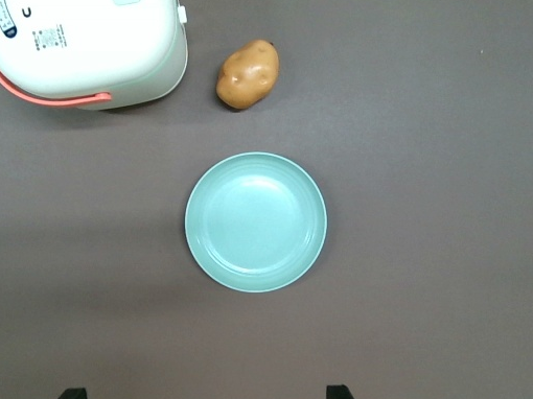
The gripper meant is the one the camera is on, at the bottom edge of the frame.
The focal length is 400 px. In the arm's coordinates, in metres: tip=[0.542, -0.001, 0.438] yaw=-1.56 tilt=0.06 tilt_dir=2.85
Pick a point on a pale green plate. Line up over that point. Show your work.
Pale green plate: at (256, 221)
Where the gripper would land: (236, 224)
Error right in the image ≈ 0.028 m
Error up in the image ≈ 0.004 m
Image right, in the arm's axes = (cos(yaw), sin(yaw)) = (cos(-1.56), sin(-1.56)) = (0.011, -1.000)
Image up, in the arm's axes = (-sin(yaw), cos(yaw)) = (1.000, 0.011)
Move = error right · image right + error up · image up = 0.028 · (0.011, -1.000) + 0.004 · (1.000, 0.011) = (0.004, -0.028) m
Target = tip + move = (0.542, -0.001) + (0.004, -0.028) = (0.546, -0.029) m
Distance to move = √(0.004² + (-0.028)²) = 0.028 m
Lined up before moving (within 0.02 m)? 0.028 ≥ 0.02, so no
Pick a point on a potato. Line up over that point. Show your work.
Potato: at (249, 74)
Where the gripper would land: (236, 224)
Error right in the image ≈ 0.021 m
Error up in the image ≈ 0.195 m
Image right, in the arm's axes = (cos(yaw), sin(yaw)) = (cos(-1.56), sin(-1.56)) = (0.011, -1.000)
Image up, in the arm's axes = (-sin(yaw), cos(yaw)) = (1.000, 0.011)
Move = error right · image right + error up · image up = 0.021 · (0.011, -1.000) + 0.195 · (1.000, 0.011) = (0.195, -0.019) m
Target = tip + move = (0.542, -0.001) + (0.195, -0.019) = (0.737, -0.020) m
Distance to move = √(0.195² + (-0.019)²) = 0.196 m
Lined up before moving (within 0.02 m)? 0.196 ≥ 0.02, so no
